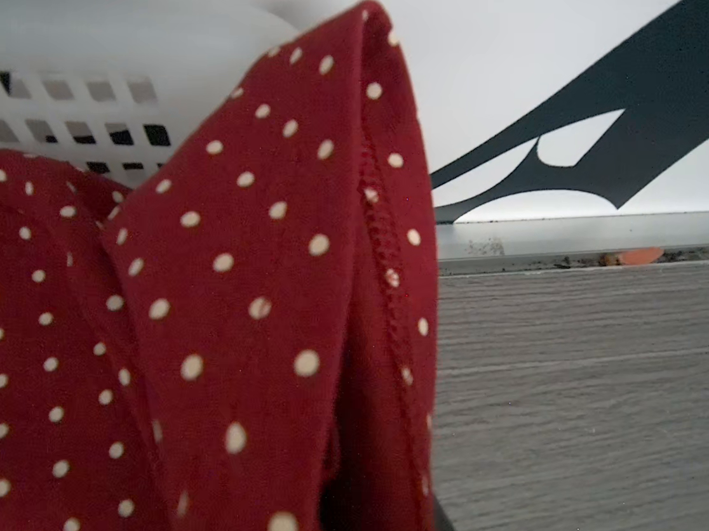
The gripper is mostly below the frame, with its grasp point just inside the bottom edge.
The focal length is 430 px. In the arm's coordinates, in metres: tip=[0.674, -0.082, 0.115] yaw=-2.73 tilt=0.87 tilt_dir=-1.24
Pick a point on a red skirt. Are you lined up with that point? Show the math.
Red skirt: at (52, 340)
Where the gripper would land if it went straight down: (319, 496)
Offset right in the image ≈ -0.086 m
Offset up in the image ≈ 0.044 m
Image right, in the arm's axes = (cos(yaw), sin(yaw)) = (cos(-2.73), sin(-2.73)) = (-0.916, -0.400)
Image up, in the arm's axes = (-sin(yaw), cos(yaw)) = (0.400, -0.916)
Move = offset right × image right + offset up × image up = -0.086 × (-0.916, -0.400) + 0.044 × (0.400, -0.916) = (0.096, -0.006) m
Goal = tip + move = (0.674, -0.082) + (0.096, -0.006) = (0.770, -0.088) m
Length of the move = √(0.096² + (-0.006)²) = 0.096 m
Lined up (within 0.02 m)? 0.096 ≥ 0.02, so no
